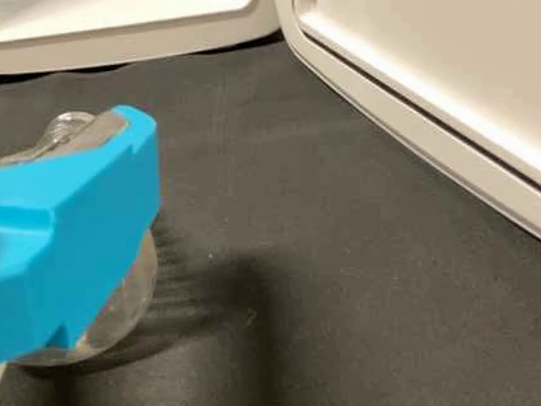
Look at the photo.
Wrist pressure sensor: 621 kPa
What's the distance to pixel column 138, row 10 from the camera position? Use a full sentence.
Answer:
From the lens, pixel column 138, row 10 is about 15.6 inches away.
what is distance of pixel column 388, row 8 to the camera
Use a full sentence.
Answer:
From where the picture was taken, pixel column 388, row 8 is about 10.8 inches away.
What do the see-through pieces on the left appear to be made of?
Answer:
They look like clear plastic or glass.
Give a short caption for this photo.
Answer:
Blue part and off-white objects on dark surface
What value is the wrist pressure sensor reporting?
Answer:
The wrist pressure sensor reads 621 kPa.
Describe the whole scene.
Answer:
A dark, cloth-like surface fills most of the view, with off-white, rounded-edged objects at the top left and along the right. On the left is a bright blue part with clear, rounded pieces showing behind and below it. Shadows fall across the dark surface near the blue part.
